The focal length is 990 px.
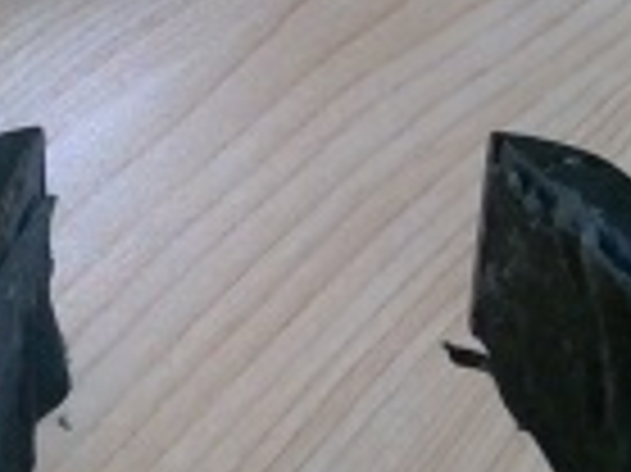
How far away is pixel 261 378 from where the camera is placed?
7.20 inches

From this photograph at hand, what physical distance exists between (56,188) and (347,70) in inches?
3.30

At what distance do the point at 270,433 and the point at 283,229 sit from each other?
0.043 m

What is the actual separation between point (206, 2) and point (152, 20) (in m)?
0.017

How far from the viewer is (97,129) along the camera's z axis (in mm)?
185

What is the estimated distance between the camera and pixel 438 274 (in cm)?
22.0

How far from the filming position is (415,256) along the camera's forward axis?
21.8 centimetres

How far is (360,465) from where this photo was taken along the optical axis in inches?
7.39

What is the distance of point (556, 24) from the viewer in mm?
288

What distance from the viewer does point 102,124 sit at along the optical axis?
18.5 centimetres

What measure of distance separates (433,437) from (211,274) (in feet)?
0.181

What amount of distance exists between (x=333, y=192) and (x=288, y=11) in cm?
4.7

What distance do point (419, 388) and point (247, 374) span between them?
40mm

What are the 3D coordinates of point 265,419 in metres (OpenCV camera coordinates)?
(-0.010, 0.033, 0.180)

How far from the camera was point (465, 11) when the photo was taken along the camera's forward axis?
0.876 feet

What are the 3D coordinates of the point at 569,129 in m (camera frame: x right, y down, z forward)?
(0.066, -0.028, 0.271)

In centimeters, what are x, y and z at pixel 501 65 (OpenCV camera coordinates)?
(4.7, -4.5, 26.5)

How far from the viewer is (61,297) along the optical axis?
16.6cm
